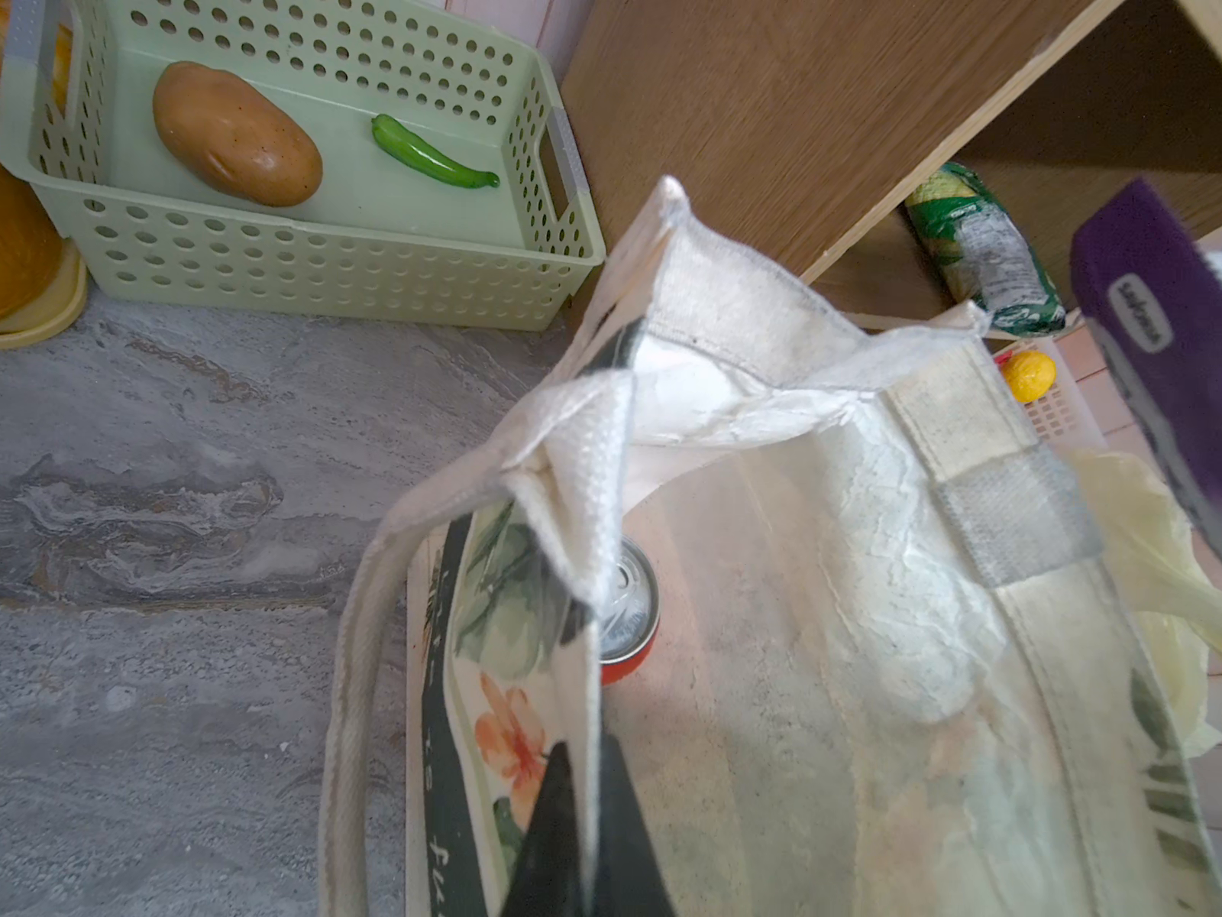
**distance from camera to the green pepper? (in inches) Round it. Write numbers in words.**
fifteen inches

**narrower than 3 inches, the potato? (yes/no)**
yes

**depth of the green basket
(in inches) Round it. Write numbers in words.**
eleven inches

